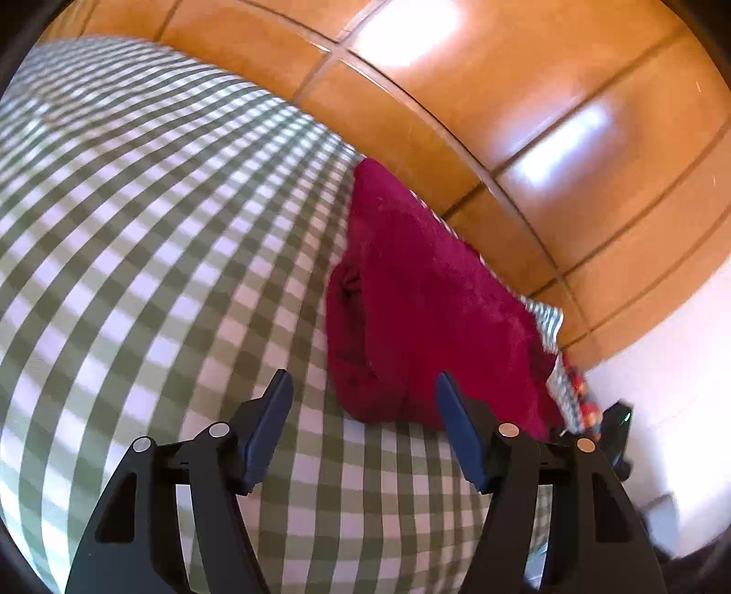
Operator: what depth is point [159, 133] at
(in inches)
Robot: Around 6.4 in.
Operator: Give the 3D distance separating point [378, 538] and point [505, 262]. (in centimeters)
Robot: approx 68.2 cm
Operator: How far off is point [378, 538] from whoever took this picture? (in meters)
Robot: 0.131 m, roughly.
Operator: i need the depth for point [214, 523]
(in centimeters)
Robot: 4.1 cm.
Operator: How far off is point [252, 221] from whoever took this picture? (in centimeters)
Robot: About 19.0 cm from the camera.
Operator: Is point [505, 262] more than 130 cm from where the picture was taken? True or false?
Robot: False.
